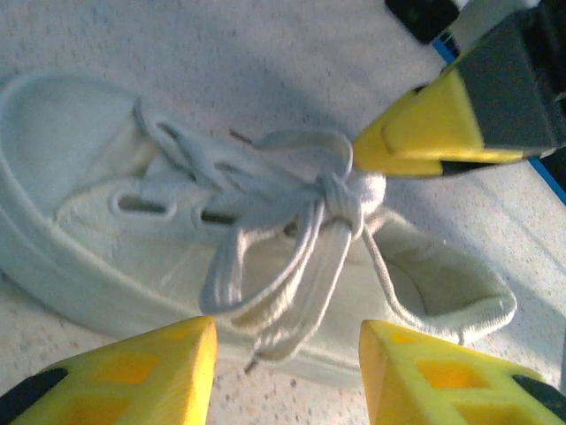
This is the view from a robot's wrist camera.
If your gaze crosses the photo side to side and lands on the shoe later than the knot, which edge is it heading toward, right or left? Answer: left
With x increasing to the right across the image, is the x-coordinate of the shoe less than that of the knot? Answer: yes
